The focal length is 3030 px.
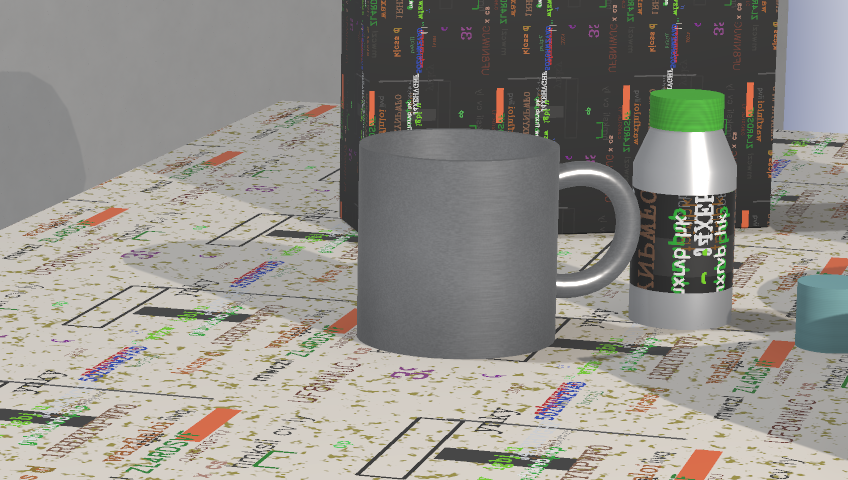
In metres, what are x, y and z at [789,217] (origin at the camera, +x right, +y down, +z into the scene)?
(0.177, -0.011, 1.463)

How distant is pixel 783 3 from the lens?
255.42 inches

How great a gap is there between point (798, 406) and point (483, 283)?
0.135 m

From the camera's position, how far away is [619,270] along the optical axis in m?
1.212

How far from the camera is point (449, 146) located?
4.019 ft

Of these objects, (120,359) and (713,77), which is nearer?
(120,359)

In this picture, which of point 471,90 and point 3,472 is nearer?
point 3,472

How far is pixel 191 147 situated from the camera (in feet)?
5.354

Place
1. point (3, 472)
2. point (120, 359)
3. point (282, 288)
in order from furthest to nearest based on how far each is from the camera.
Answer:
1. point (282, 288)
2. point (120, 359)
3. point (3, 472)

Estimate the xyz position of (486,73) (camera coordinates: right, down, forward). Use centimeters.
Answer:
(2.9, -7.6, 138.6)

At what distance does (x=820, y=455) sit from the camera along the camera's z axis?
103.6 centimetres

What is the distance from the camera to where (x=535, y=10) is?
4.547 ft

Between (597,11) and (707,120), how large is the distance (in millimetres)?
193

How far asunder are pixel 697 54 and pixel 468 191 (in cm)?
28.9

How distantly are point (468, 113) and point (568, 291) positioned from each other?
0.200 metres

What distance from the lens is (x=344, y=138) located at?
1.425 metres

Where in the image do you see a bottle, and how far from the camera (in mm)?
(684,214), 1211 mm

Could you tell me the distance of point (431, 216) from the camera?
1155mm
